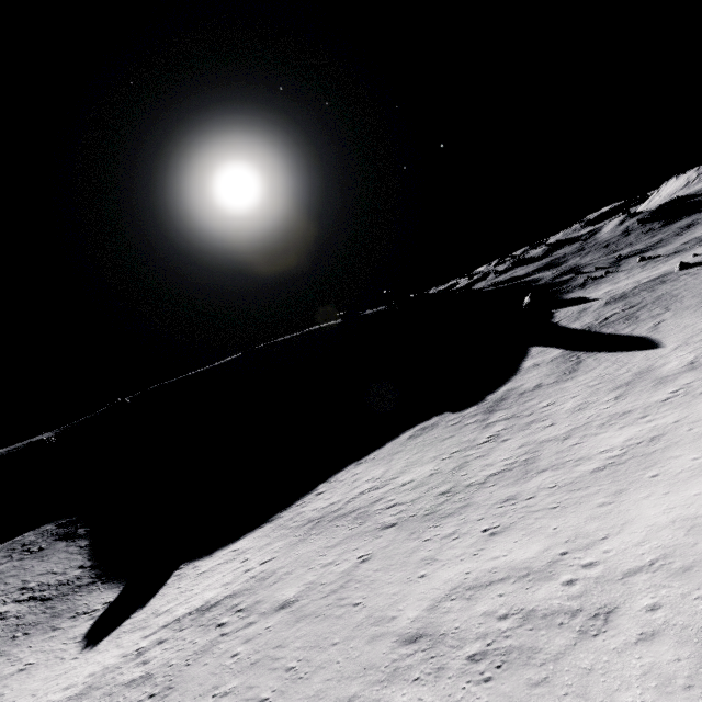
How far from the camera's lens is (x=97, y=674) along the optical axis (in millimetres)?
19234

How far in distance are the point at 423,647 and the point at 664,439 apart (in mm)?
14396

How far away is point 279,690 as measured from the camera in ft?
38.5

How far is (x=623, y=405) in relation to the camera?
2231cm

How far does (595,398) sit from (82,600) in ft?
149

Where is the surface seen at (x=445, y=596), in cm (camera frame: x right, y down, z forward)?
(341, 881, 1261)

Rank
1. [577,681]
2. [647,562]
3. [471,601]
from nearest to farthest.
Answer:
1. [577,681]
2. [647,562]
3. [471,601]

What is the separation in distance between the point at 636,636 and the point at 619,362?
28.2m

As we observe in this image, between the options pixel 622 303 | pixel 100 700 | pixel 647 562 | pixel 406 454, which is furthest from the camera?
pixel 622 303

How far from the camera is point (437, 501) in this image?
20.3m

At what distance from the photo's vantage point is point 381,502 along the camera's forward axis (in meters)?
24.1

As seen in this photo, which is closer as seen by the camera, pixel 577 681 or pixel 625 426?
pixel 577 681

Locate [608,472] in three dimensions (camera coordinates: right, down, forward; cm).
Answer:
(1163, 548, 1587)

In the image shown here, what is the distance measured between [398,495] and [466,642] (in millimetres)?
13709

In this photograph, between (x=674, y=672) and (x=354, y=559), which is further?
(x=354, y=559)

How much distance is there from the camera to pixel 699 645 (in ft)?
24.3

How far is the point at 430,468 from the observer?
2605 centimetres

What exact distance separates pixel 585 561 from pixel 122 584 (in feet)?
124

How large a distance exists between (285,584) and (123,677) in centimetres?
878

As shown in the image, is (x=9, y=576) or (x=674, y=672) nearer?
(x=674, y=672)

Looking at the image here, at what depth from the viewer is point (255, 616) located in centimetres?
1716

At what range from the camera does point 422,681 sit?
32.0 ft

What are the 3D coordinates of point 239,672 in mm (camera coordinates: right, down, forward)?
(-4289, 12404, 13523)
